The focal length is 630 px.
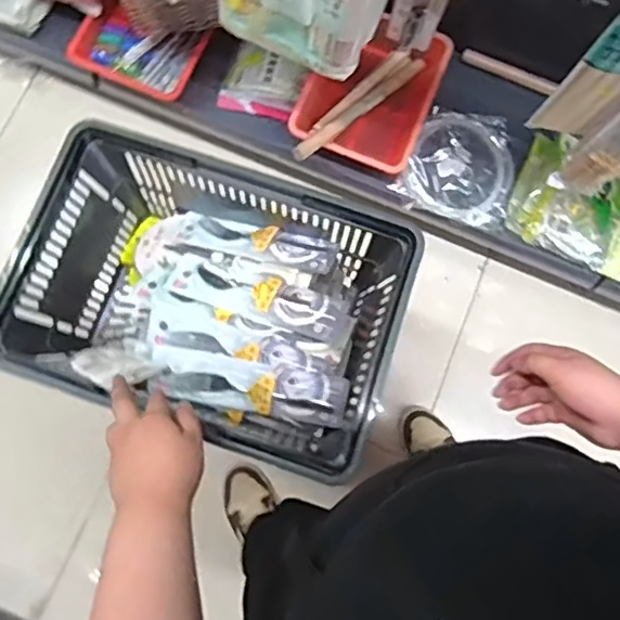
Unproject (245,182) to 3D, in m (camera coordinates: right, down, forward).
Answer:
(-0.084, -0.167, 0.810)

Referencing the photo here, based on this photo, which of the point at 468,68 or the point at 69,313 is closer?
the point at 69,313

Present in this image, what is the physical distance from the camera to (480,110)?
4.578 ft

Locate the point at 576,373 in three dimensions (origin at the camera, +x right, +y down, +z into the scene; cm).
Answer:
(24.4, 5.6, 59.1)

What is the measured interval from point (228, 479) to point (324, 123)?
31.16 inches

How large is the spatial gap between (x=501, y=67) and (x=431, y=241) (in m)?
0.43

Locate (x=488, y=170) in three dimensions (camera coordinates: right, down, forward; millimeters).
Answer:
(399, -312, 1382)

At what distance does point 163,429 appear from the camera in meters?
0.60

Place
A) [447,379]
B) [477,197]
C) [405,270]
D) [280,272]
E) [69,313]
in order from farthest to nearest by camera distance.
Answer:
[447,379] → [477,197] → [69,313] → [280,272] → [405,270]

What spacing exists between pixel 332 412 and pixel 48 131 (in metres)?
1.13

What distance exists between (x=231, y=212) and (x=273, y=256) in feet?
0.33

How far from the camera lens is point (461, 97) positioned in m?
1.40

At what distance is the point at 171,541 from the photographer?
20.30 inches

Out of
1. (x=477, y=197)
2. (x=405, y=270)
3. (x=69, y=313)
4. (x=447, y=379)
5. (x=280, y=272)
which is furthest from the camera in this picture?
(x=447, y=379)

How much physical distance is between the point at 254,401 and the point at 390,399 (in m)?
0.70

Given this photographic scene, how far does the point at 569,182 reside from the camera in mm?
1093

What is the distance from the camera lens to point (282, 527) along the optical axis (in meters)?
1.32

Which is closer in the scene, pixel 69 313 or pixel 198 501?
pixel 69 313

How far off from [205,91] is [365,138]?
1.265 ft

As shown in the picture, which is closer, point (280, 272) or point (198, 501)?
point (280, 272)

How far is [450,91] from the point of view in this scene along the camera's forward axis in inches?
55.02

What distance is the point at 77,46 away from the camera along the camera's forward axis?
1.30 m

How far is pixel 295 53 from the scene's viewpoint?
98.4 cm
